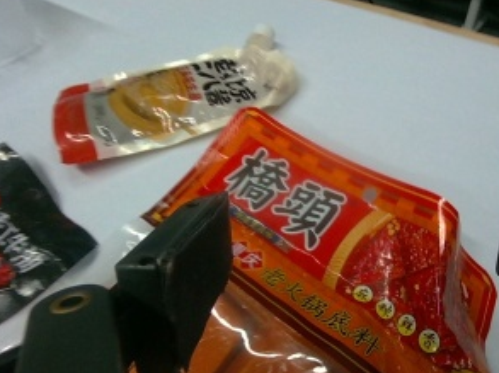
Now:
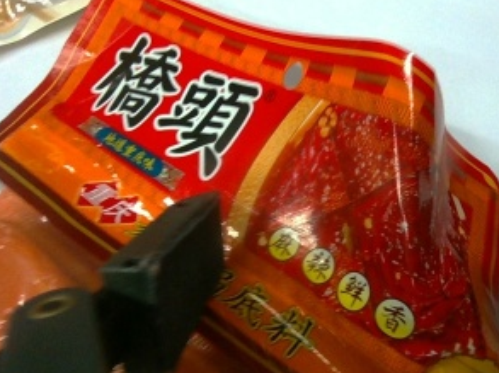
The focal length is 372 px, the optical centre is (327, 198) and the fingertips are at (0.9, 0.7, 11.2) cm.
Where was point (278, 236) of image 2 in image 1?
[359, 289]
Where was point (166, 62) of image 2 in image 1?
[278, 169]
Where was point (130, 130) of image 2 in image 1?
[254, 211]
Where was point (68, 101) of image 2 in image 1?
[208, 186]
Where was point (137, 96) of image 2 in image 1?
[257, 189]
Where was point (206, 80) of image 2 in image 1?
[307, 186]
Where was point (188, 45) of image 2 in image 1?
[294, 160]
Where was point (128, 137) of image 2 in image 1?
[252, 215]
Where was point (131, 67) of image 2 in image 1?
[253, 168]
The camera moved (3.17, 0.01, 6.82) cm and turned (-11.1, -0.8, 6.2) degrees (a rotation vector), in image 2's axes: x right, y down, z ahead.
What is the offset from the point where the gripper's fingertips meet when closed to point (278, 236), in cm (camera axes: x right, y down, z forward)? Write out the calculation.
In image 1: (359, 289)
Lens distortion: small
Without the rotation = (359, 289) rotated by (11.1, 0.8, -6.2) degrees = (369, 211)
Shift in x = 369 - 278 = 91 px
Pixels from centre = 369 - 327 = 42 px
Depth = (focal length · move right - pixels from centre · move ahead) / shift = (372 · 3.17 - 42 · 6.82) / 91 = (1179.24 - 286.44) / 91 = 892.8 / 91 = 9.8 cm
Right of the camera = (x - centre x) · depth / focal length = (278 - 327) · 9.8 / 372 = -1.3 cm
Down from the camera = (y - centre y) · depth / focal length = (236 - 198) · 9.8 / 372 = 1.0 cm
From the fingertips = (right, down, depth) - fingertips = (-1.3, 1.0, 9.8) - (0.9, 0.7, 11.2) = (-2.2, 0.3, -1.4) cm
Is that point where the fingertips would close? maybe
